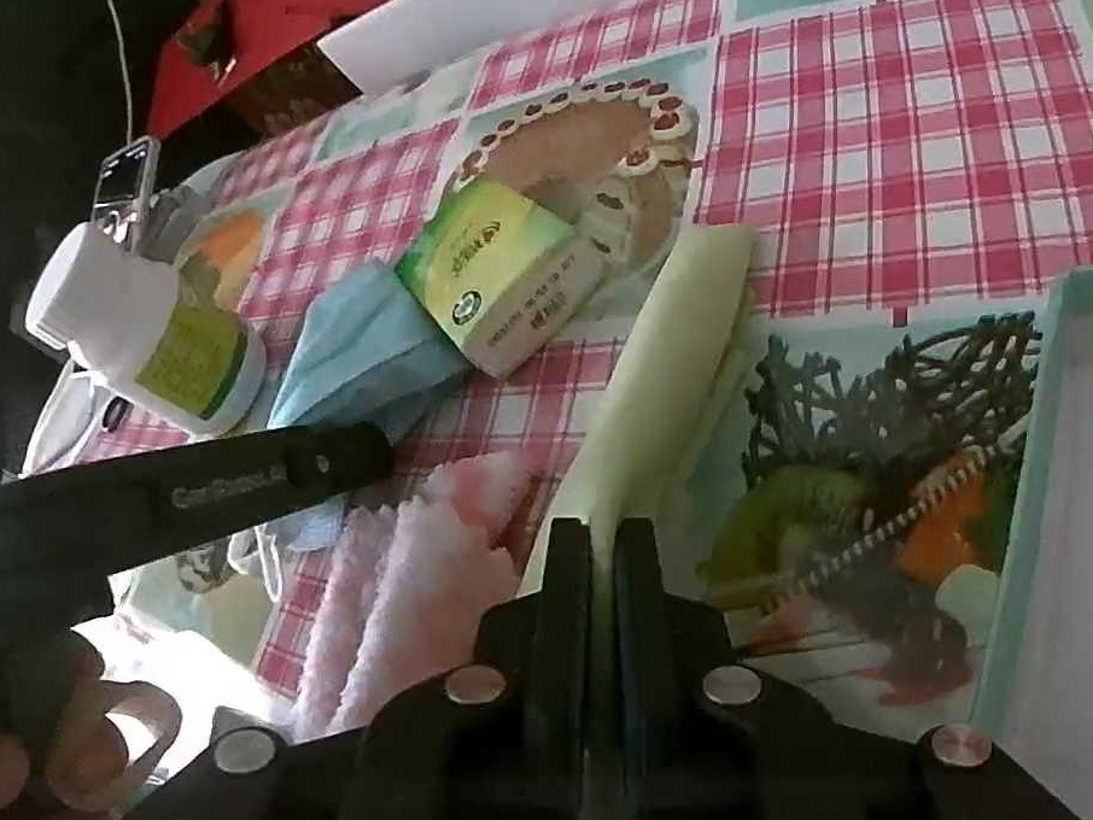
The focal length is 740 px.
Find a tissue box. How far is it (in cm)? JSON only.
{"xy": [500, 269], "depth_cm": 20.3}
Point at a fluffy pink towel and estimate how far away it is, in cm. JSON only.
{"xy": [419, 574], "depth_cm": 15.3}
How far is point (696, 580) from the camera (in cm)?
15.2
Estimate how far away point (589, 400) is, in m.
0.20
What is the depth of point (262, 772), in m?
0.06
